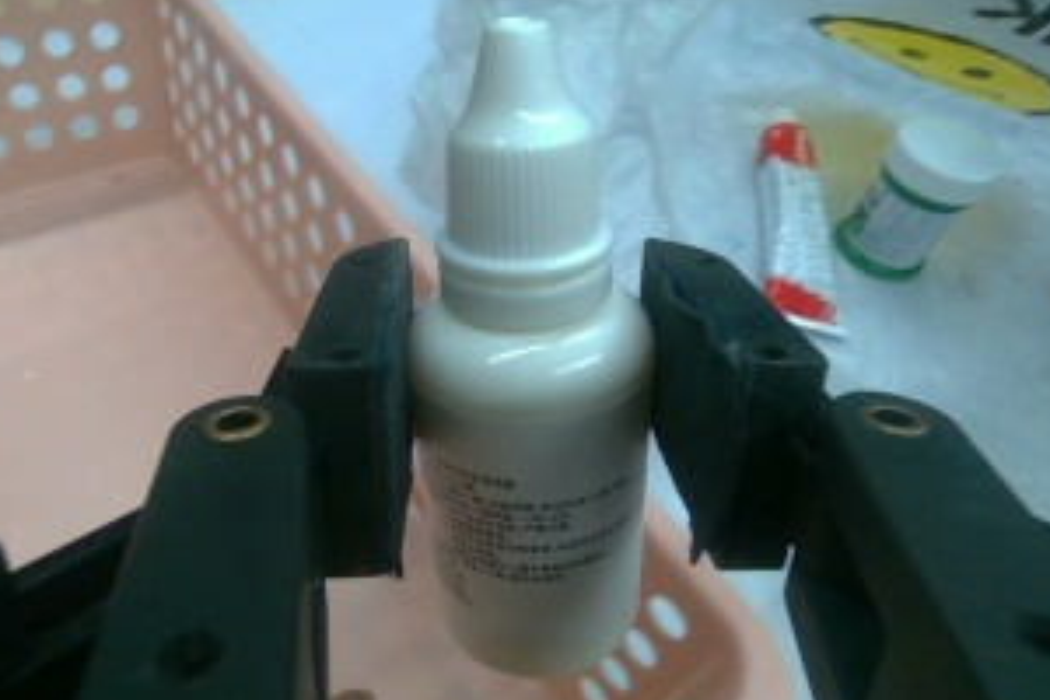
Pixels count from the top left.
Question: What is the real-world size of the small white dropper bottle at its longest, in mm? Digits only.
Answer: 91

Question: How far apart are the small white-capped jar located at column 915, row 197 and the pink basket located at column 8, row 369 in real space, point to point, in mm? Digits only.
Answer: 325

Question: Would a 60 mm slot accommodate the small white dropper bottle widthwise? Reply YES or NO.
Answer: YES

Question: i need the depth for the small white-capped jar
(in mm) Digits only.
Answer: 292

